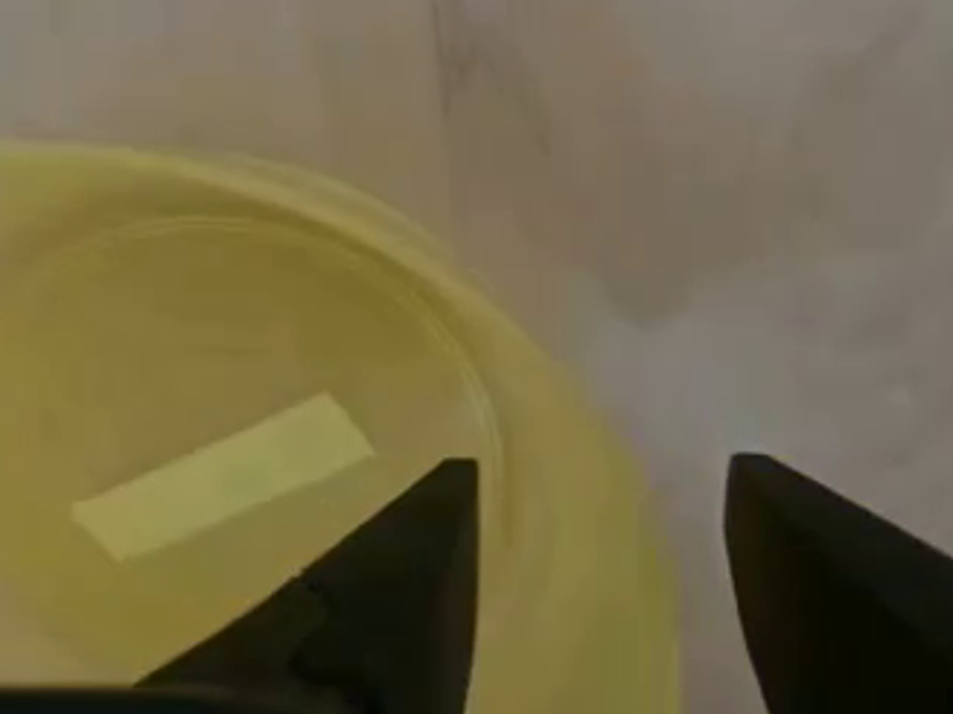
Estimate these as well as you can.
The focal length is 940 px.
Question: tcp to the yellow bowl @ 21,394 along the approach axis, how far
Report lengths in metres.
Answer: 0.020 m

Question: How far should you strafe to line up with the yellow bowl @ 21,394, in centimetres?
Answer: left by 7.7 cm

